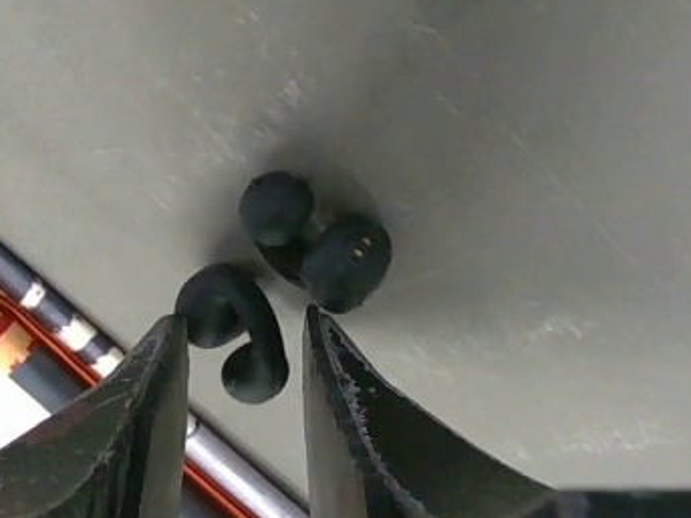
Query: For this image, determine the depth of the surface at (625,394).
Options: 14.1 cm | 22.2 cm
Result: 14.1 cm
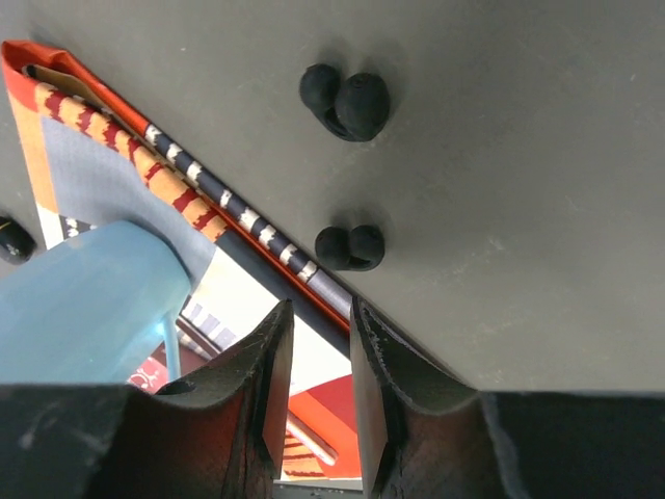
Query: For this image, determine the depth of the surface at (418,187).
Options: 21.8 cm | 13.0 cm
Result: 13.0 cm
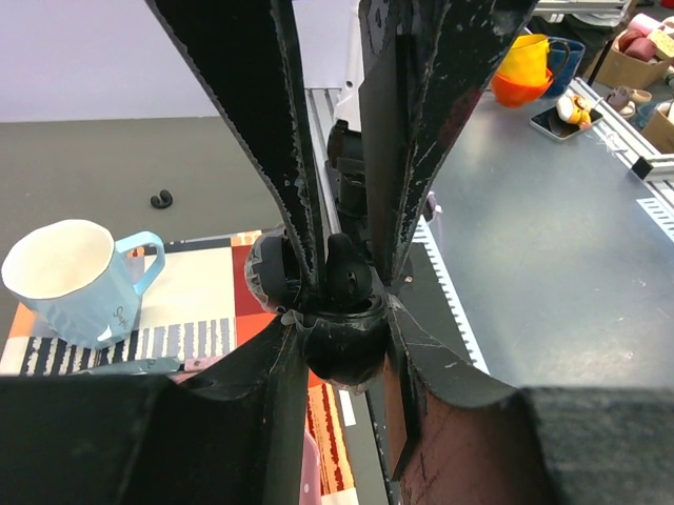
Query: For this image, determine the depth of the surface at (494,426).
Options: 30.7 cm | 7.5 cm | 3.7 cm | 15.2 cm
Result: 3.7 cm
